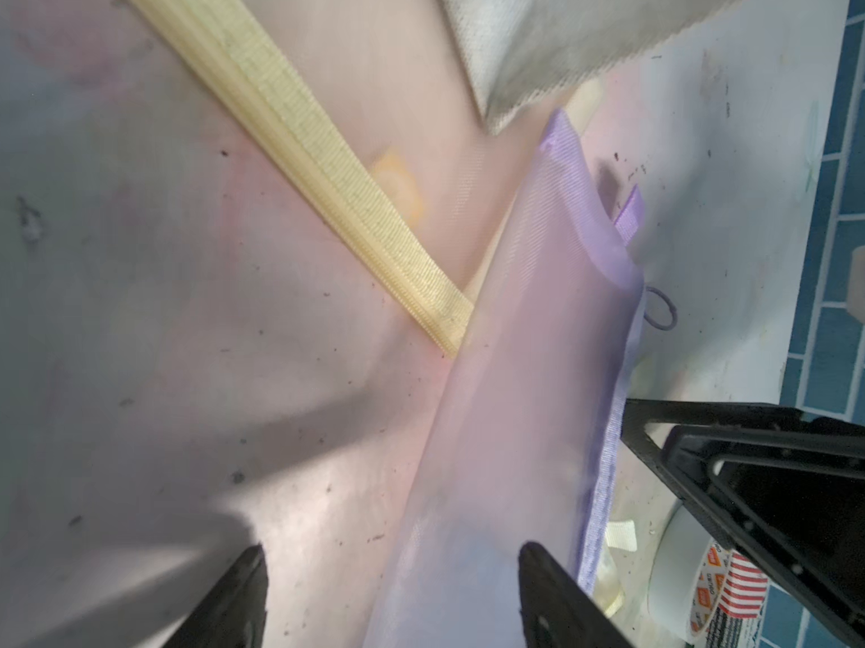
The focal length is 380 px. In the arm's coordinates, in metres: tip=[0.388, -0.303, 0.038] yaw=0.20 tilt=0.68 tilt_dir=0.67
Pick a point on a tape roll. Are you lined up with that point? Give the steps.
Tape roll: at (691, 562)
Spot straight below the gripper: (346, 501)
Gap right in the image ≈ 0.256 m
Gap up in the image ≈ -0.125 m
Image right, in the arm's axes = (cos(yaw), sin(yaw)) = (cos(0.20), sin(0.20)) = (0.980, 0.199)
Image up, in the arm's axes = (-sin(yaw), cos(yaw)) = (-0.199, 0.980)
Move = gap right * image right + gap up * image up = 0.256 * (0.980, 0.199) + (-0.125) * (-0.199, 0.980) = (0.276, -0.072) m
Target = tip + move = (0.388, -0.303) + (0.276, -0.072) = (0.664, -0.375) m
Length of the move = sqrt(0.276^2 + (-0.072)^2) = 0.285 m
Lined up (within 0.02 m)? 0.285 >= 0.02, so no
